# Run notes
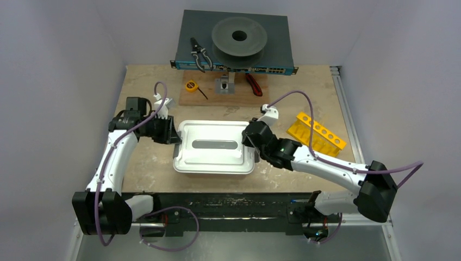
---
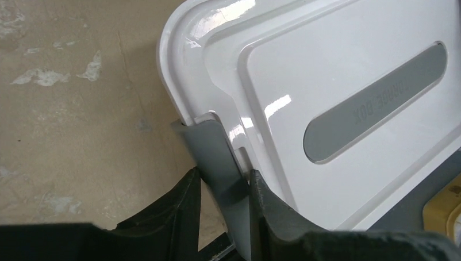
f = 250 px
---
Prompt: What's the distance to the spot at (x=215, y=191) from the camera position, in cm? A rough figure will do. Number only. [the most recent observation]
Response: 14

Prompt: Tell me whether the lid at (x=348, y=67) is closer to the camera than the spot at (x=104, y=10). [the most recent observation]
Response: yes

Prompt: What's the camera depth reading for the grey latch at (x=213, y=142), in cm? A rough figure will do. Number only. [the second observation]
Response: 13

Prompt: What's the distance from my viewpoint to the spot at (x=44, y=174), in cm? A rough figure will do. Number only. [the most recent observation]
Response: 24

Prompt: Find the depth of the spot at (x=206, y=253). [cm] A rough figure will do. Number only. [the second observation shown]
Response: 33

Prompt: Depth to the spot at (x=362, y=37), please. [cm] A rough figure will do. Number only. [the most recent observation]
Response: 17

